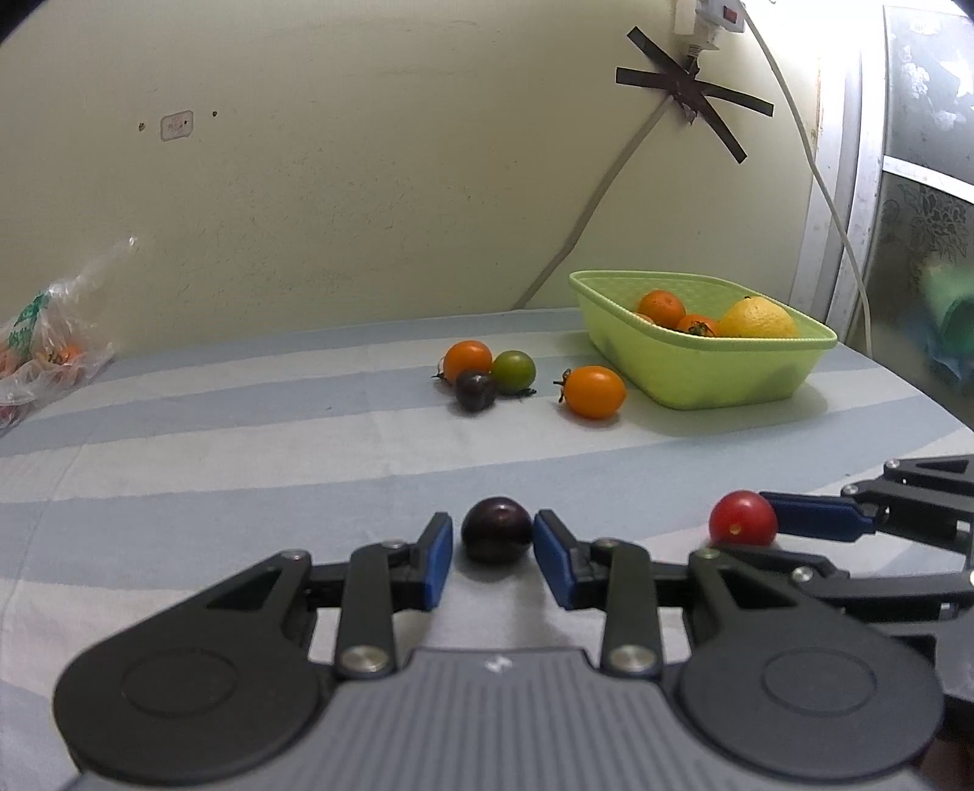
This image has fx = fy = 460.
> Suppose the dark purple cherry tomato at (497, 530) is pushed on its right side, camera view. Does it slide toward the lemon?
no
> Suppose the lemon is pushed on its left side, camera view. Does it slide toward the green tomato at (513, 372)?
no
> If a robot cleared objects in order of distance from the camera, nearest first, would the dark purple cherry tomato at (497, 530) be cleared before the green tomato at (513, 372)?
yes
